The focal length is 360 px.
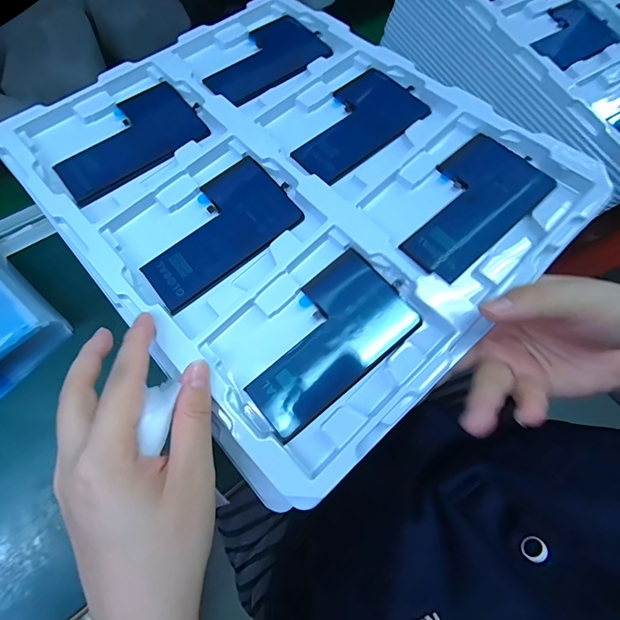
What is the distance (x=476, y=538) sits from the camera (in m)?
0.221

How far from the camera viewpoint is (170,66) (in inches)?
10.73

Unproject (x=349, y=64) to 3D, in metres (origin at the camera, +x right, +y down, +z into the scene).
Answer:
(0.031, -0.204, 0.297)

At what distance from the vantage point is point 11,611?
260 mm

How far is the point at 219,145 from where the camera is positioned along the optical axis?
0.257m

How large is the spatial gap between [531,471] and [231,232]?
24.6cm

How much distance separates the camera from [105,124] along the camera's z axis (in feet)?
0.839

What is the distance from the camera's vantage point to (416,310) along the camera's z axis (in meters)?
0.226

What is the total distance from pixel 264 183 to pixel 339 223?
6.3 cm

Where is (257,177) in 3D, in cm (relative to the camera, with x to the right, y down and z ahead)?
(-3.8, -9.4, 25.3)

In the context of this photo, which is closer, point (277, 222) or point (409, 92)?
point (277, 222)

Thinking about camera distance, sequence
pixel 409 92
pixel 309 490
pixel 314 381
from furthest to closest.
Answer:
pixel 409 92, pixel 314 381, pixel 309 490

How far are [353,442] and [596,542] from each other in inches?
4.85

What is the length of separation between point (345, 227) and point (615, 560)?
0.211 m

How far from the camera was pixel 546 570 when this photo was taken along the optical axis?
0.192 m

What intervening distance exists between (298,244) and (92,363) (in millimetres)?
144

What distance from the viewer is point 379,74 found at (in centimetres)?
29.4

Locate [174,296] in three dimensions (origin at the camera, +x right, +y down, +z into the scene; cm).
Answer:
(-8.6, -0.9, 22.4)

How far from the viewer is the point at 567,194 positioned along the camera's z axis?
0.811ft

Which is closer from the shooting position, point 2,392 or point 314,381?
point 314,381

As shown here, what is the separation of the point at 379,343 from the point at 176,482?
0.436ft

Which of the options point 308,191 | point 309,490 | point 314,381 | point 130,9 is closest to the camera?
point 309,490

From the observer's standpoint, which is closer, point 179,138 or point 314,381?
point 314,381
